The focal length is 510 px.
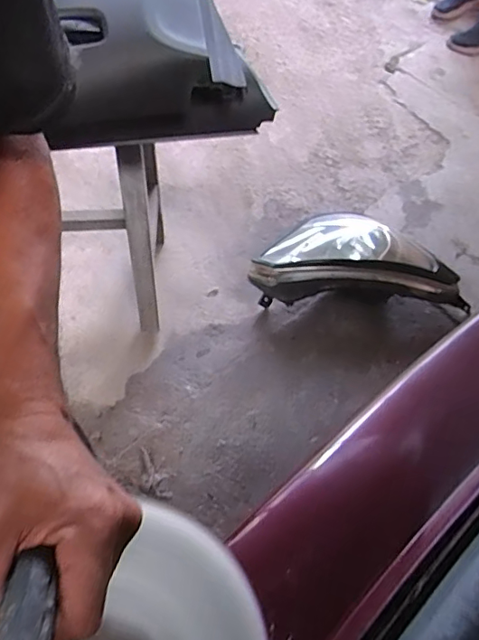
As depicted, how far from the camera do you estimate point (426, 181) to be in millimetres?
1687

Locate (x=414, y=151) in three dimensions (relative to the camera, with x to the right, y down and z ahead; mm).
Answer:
(614, -591, 1780)

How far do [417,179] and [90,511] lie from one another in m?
1.699

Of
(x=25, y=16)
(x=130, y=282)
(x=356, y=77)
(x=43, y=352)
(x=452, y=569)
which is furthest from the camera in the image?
(x=356, y=77)

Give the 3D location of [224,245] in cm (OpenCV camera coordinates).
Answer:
(-4.6, -22.7, 154.2)

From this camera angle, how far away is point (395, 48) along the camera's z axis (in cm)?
216.1

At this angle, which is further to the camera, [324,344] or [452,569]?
[324,344]

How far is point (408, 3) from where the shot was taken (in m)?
2.372

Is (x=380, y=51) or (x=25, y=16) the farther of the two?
(x=380, y=51)

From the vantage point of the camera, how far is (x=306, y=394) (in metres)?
1.267

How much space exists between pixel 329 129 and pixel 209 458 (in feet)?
4.141

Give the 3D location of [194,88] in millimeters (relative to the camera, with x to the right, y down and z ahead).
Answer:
(-67, -346, 756)

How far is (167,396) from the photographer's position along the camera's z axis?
49.51 inches

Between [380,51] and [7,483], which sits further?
[380,51]

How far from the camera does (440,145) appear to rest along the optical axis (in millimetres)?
1793

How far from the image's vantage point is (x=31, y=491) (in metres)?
0.237

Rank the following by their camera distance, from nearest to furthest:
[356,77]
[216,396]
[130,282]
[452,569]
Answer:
[452,569], [216,396], [130,282], [356,77]

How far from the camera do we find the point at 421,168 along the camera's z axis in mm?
1725

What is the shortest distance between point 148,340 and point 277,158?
2.685 ft

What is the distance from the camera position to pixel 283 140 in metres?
1.781

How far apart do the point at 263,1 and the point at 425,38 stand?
2.428ft

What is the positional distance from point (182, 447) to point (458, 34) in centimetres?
208.8

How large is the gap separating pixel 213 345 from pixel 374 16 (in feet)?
6.007
